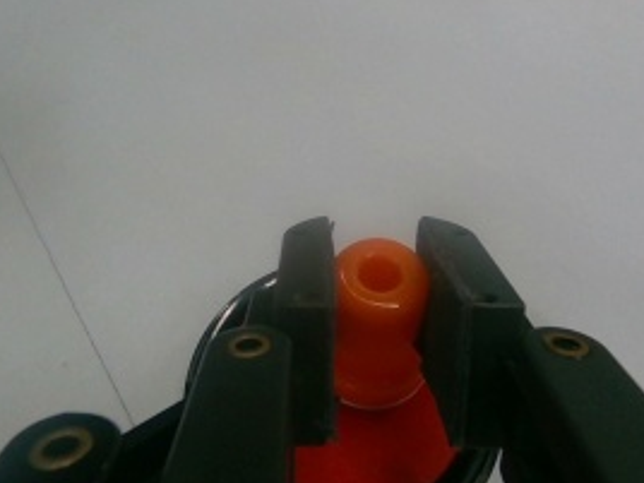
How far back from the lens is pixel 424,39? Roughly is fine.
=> about 23 cm
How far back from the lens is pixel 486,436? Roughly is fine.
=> about 8 cm
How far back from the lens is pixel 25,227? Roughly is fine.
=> about 16 cm
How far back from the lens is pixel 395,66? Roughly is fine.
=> about 21 cm
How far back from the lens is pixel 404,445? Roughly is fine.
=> about 9 cm
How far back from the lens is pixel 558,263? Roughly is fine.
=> about 15 cm
